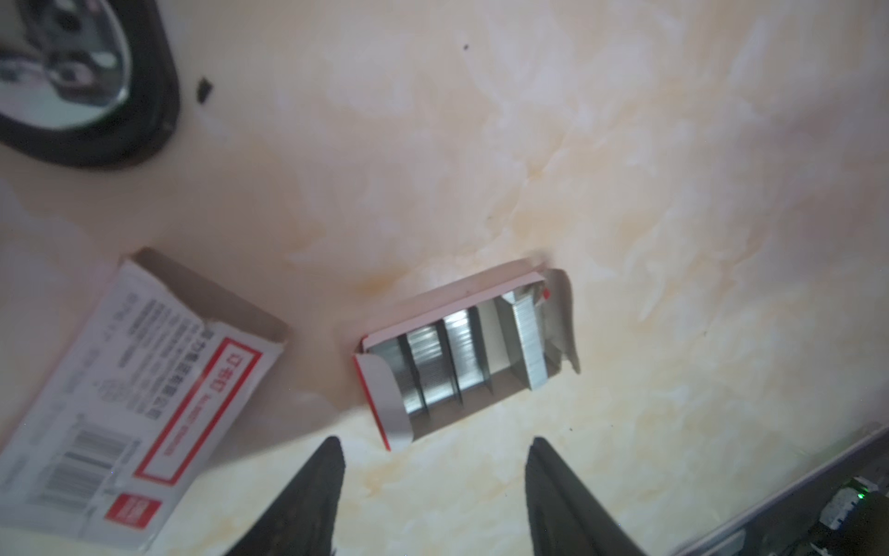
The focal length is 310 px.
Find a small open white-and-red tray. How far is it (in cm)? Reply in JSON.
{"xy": [380, 394], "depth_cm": 10.8}
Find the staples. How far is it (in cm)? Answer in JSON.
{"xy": [457, 356], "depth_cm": 11.5}
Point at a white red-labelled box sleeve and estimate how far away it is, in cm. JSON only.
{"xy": [144, 385], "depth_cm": 7.5}
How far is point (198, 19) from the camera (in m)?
0.07
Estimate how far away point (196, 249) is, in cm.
8.2
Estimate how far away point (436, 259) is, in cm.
10.3
